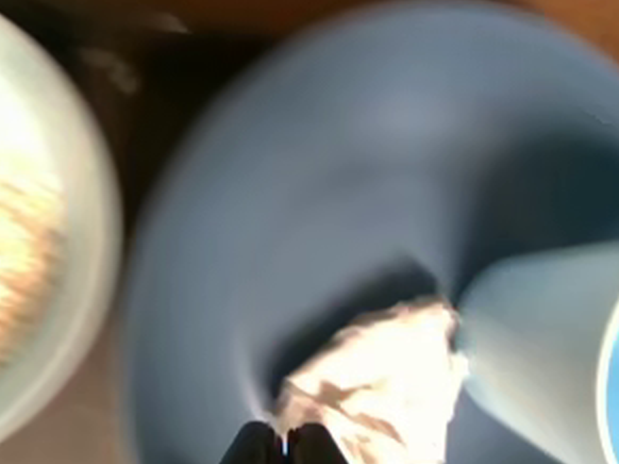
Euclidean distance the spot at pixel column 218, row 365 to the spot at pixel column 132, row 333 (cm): 4.9
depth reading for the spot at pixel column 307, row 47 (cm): 18.8
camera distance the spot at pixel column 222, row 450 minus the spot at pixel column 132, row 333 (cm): 4.3
